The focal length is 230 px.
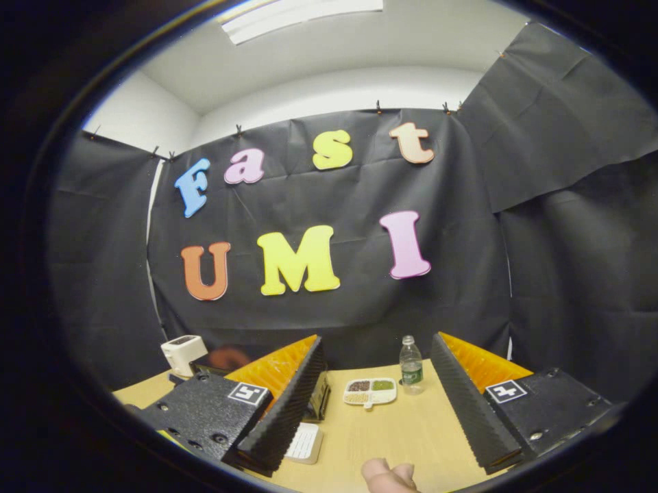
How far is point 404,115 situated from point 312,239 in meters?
0.890

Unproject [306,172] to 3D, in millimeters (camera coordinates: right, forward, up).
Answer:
(-117, 999, 393)

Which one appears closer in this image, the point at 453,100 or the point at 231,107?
the point at 453,100

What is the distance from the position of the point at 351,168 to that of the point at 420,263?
1.888 feet

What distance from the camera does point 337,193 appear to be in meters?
0.963

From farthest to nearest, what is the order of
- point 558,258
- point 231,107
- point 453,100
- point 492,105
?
1. point 231,107
2. point 453,100
3. point 492,105
4. point 558,258

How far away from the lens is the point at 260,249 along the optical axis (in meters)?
0.994

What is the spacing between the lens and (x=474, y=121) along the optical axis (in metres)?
0.730

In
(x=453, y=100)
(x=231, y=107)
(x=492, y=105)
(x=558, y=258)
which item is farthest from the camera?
(x=231, y=107)

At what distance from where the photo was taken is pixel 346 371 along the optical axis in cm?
69.7

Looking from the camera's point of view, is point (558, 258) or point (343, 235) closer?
point (558, 258)

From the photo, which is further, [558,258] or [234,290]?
[234,290]

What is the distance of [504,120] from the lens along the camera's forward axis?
0.516 m

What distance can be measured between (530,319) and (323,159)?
118.9 centimetres

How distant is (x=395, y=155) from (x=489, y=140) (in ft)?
1.496

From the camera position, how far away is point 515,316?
0.615 m

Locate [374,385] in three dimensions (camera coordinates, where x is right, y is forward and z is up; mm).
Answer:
(116, 541, -483)

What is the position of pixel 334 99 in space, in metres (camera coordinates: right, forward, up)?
(-0.019, 1.089, 1.029)

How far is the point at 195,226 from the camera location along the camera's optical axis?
1.006 metres

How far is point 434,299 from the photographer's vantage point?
31.47 inches

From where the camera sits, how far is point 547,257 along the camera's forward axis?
442mm

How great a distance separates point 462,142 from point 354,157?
1.832 ft

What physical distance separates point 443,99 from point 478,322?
1.433 meters
